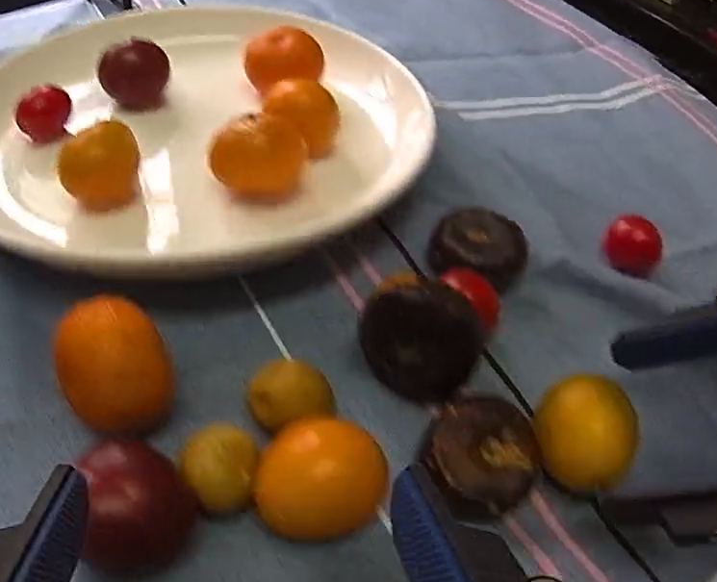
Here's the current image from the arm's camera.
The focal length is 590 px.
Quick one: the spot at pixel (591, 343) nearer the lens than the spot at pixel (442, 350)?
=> No
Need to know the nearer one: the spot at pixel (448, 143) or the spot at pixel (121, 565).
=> spot at pixel (121, 565)
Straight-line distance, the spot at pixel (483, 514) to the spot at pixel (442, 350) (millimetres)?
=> 55
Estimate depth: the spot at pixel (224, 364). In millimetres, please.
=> 210
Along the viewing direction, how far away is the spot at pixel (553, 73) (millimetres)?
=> 434
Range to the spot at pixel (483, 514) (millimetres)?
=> 175
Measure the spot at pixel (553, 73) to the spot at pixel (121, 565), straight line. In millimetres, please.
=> 446
